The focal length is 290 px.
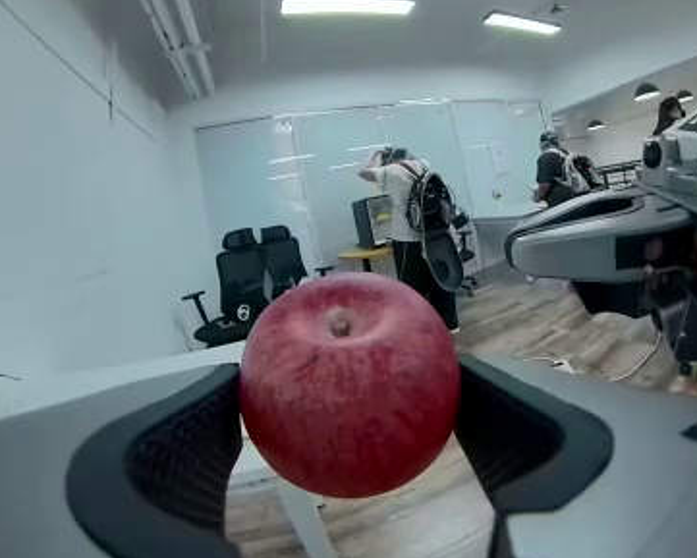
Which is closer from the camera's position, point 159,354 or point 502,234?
point 159,354

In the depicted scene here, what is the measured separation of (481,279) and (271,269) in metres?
2.425

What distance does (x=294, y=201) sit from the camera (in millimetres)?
2965

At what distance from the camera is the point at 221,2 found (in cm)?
184.2

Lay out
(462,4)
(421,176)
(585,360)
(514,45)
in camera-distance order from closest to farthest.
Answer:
1. (585,360)
2. (421,176)
3. (462,4)
4. (514,45)

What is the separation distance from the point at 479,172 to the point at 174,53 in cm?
367.8

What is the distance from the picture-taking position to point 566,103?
3.416 metres

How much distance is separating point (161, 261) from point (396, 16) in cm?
364.7

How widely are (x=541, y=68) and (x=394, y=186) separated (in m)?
4.271

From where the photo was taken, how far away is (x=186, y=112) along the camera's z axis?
246.4cm

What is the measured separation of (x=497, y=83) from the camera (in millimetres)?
3398

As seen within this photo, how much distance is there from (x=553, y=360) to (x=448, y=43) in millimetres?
4031

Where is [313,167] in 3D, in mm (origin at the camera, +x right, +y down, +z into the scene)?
(-375, -1199, 2952)

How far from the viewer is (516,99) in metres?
3.543

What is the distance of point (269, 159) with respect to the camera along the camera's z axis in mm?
2818

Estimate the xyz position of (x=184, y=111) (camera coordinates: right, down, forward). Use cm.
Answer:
(-172.7, -169.6, 245.1)

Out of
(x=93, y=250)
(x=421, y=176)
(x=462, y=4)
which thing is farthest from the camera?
(x=462, y=4)

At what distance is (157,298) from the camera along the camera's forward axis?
1.892m

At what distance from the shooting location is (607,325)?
5.484ft

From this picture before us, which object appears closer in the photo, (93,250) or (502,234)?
(93,250)

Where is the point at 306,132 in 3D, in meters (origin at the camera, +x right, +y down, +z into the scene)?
(-0.461, -1.576, 2.856)

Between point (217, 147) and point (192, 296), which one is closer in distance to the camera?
point (192, 296)

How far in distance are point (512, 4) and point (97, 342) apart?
5120mm
